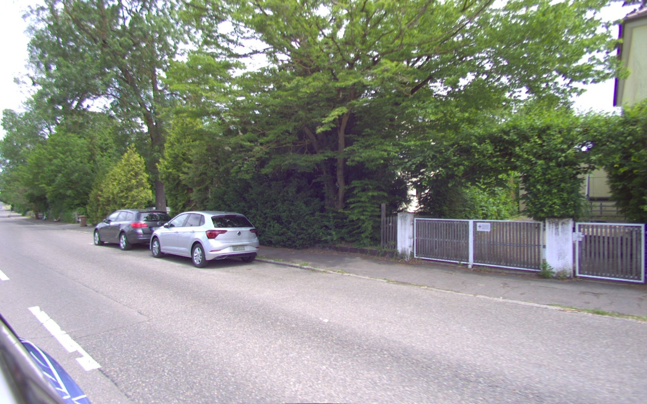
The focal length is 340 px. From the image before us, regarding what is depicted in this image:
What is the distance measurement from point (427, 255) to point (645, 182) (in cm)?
471

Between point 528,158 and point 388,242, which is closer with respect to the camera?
point 528,158

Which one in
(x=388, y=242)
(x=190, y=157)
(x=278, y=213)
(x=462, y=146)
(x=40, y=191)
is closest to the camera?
(x=462, y=146)

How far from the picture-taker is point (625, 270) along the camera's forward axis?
23.5ft

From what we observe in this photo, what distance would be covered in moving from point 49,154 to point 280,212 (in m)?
35.1

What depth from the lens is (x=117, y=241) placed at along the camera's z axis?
12549mm

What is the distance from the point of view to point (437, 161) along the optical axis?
8312 mm

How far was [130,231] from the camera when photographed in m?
11.9

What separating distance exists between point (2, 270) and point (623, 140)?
13.8m

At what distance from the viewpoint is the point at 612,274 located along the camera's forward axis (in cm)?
651

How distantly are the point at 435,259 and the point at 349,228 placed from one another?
291cm

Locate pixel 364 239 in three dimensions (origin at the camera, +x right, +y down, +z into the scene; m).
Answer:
(1.45, 1.18, 10.61)

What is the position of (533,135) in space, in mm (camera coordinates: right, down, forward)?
(4587, -1365, 7172)

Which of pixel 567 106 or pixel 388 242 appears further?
pixel 388 242

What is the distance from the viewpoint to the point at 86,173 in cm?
3526

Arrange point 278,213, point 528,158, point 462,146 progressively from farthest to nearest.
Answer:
1. point 278,213
2. point 462,146
3. point 528,158

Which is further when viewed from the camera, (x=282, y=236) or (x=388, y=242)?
(x=282, y=236)

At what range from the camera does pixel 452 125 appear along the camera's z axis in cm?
1098

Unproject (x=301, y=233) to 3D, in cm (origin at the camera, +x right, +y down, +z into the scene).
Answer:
(-60, 110, 1149)

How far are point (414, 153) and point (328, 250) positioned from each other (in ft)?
13.2

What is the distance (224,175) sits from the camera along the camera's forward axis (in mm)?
15101

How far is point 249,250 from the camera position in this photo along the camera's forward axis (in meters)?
9.06

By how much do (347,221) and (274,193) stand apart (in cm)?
281
